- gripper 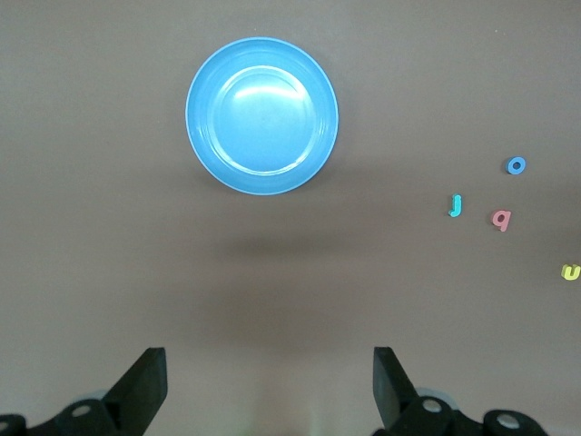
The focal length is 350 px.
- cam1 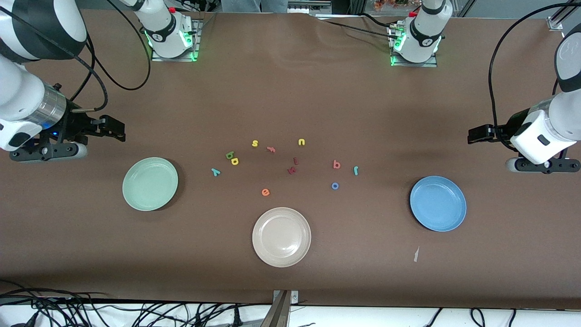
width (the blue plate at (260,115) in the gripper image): 19.8 centimeters
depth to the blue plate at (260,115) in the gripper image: 47.4 centimeters
